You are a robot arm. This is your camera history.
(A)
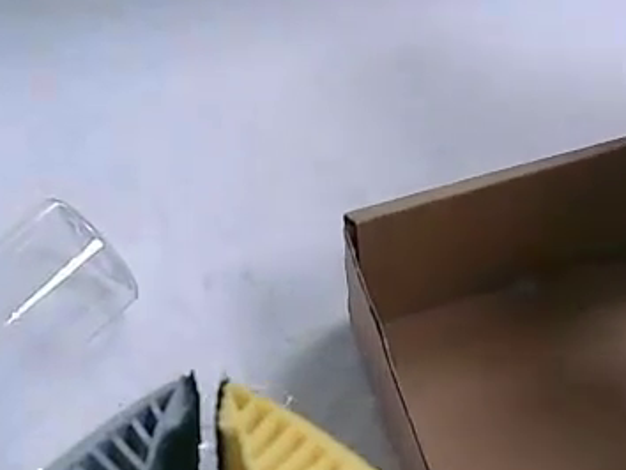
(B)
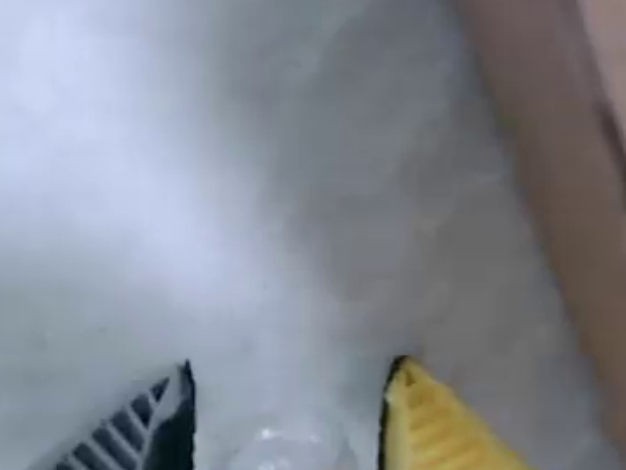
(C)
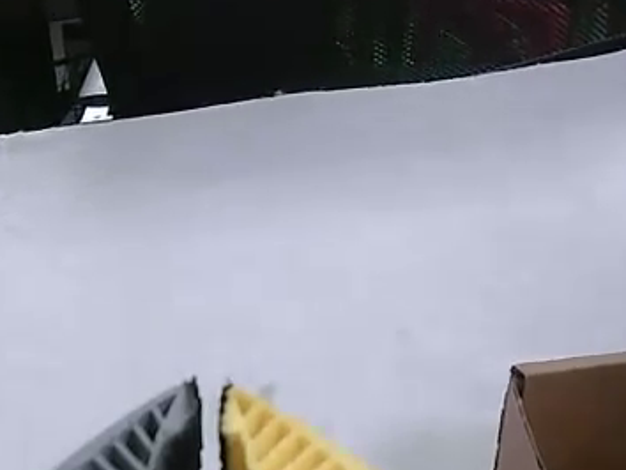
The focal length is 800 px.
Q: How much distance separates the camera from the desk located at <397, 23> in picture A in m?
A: 0.348
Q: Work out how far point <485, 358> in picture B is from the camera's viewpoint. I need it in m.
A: 0.125
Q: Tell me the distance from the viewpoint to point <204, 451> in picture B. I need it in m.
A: 0.127
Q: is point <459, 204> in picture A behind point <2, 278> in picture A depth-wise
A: Nope
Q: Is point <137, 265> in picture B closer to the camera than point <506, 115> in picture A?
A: Yep
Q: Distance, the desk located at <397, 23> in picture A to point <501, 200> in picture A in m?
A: 0.152
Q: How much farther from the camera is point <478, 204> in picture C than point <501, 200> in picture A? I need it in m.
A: 0.153
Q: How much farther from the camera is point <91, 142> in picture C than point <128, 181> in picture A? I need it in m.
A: 0.146
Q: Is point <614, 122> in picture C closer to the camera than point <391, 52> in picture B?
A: Nope
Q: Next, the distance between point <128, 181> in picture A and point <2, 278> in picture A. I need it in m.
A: 0.058
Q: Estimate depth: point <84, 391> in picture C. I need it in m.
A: 0.295
